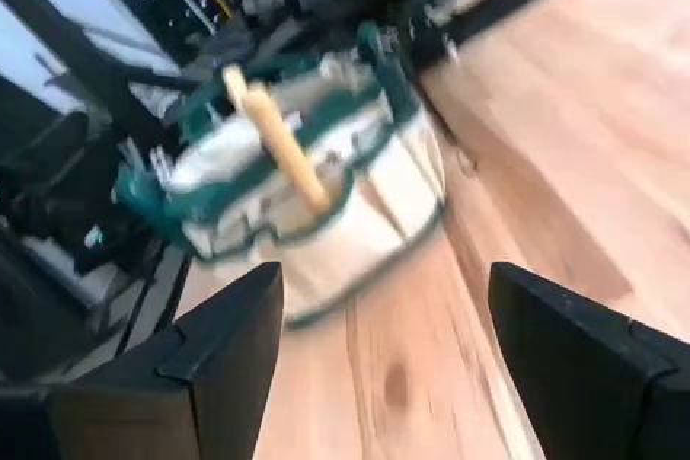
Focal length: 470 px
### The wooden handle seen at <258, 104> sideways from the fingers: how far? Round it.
left 7cm

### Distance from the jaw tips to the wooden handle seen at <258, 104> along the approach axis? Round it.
20cm

